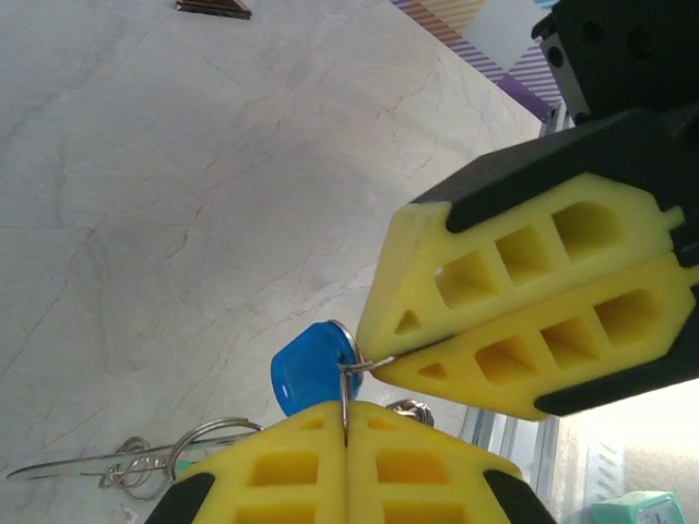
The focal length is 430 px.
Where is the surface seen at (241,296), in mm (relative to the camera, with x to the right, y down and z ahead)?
(-67, 22, 283)

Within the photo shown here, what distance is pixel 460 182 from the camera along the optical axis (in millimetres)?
93

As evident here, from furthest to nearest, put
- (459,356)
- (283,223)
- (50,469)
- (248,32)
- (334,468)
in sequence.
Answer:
(248,32)
(283,223)
(50,469)
(459,356)
(334,468)

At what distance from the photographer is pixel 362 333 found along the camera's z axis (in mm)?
100

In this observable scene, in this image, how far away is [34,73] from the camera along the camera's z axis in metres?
0.291

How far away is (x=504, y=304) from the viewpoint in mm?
83

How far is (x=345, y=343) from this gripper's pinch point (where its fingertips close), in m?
0.019

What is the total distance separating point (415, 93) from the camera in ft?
1.563

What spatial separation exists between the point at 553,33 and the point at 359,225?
24.8 cm

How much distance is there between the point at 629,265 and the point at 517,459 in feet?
0.949

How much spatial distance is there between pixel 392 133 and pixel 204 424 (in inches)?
12.40

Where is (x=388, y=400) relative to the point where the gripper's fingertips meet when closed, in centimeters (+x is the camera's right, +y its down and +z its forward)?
(3.0, 5.8, 20.1)

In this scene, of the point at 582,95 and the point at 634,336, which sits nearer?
the point at 634,336

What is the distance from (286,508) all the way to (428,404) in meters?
0.265

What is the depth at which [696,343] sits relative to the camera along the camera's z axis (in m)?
0.079

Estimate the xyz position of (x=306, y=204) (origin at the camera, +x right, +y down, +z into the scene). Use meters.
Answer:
(-0.029, -0.046, 0.340)

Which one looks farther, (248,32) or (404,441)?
(248,32)

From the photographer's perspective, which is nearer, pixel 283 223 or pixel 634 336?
pixel 634 336

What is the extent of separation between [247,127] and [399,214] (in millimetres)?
283

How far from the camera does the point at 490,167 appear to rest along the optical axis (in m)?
0.089

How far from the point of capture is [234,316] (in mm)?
275

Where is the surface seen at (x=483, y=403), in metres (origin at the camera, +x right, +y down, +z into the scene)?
(0.030, 0.030, 0.090)

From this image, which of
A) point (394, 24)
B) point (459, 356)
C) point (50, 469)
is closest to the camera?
point (459, 356)

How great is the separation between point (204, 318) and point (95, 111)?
0.169 m

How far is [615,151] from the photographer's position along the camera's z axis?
72 mm

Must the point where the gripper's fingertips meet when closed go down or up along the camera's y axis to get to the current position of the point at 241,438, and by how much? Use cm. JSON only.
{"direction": "down", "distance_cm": 6.6}

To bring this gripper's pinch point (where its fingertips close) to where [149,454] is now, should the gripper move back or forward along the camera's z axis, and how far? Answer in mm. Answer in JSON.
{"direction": "forward", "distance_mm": 129}
